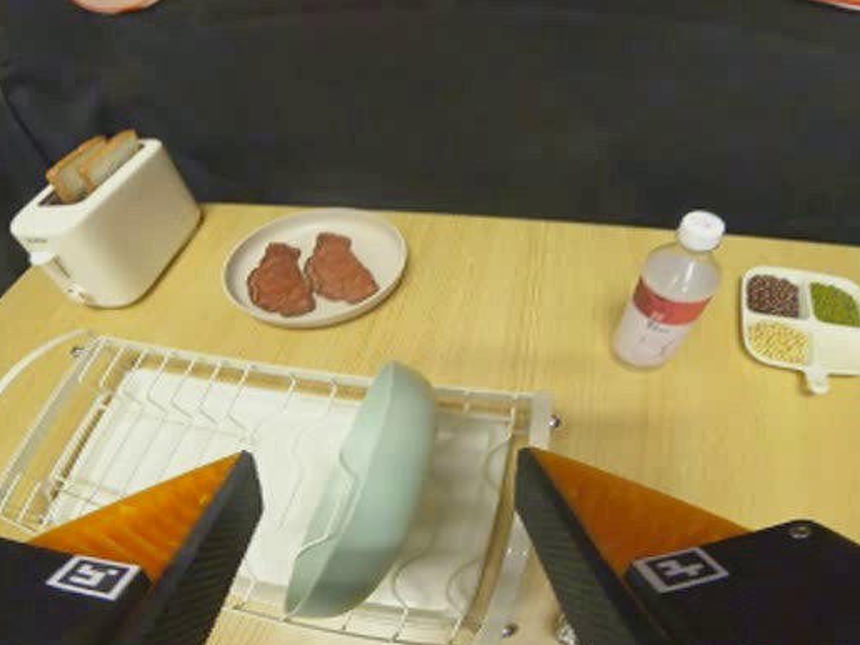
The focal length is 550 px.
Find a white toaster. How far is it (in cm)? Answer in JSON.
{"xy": [107, 239], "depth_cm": 52.8}
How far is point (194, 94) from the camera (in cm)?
62.5
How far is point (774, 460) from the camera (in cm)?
33.3
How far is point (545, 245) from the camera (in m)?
0.55
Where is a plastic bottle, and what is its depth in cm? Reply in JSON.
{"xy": [677, 284], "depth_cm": 33.3}
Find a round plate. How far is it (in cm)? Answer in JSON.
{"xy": [374, 239], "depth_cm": 58.4}
